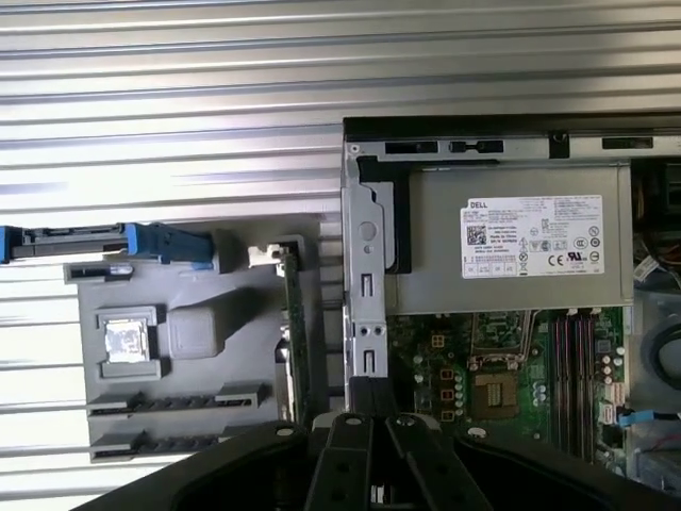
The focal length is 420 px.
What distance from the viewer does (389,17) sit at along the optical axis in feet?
1.229

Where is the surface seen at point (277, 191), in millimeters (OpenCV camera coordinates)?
(-57, -62, 376)

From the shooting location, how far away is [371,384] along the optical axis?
153 mm

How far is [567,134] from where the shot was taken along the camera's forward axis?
21.3cm

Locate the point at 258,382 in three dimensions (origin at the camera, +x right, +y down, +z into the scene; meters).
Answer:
(-0.074, 0.108, 0.371)

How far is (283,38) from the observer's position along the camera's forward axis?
375 mm

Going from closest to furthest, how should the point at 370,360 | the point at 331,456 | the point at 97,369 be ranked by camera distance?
1. the point at 331,456
2. the point at 370,360
3. the point at 97,369

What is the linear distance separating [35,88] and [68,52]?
0.145 feet

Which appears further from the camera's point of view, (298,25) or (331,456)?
(298,25)

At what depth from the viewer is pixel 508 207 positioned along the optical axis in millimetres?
224

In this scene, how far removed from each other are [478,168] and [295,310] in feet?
0.536

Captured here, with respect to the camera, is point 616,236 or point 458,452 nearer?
point 458,452

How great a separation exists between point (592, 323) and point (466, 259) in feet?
0.705

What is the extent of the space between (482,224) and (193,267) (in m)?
0.242

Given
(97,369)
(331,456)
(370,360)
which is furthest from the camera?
(97,369)

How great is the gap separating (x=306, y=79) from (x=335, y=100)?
1.26 inches

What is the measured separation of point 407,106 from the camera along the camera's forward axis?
376 mm

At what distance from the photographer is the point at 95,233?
0.223 m

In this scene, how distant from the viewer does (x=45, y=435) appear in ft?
1.241

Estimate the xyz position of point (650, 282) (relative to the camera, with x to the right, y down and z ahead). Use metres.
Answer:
(0.269, 0.019, 0.362)

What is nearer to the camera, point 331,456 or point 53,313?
point 331,456

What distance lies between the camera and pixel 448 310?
0.224 m

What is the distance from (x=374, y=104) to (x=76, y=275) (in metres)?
0.289
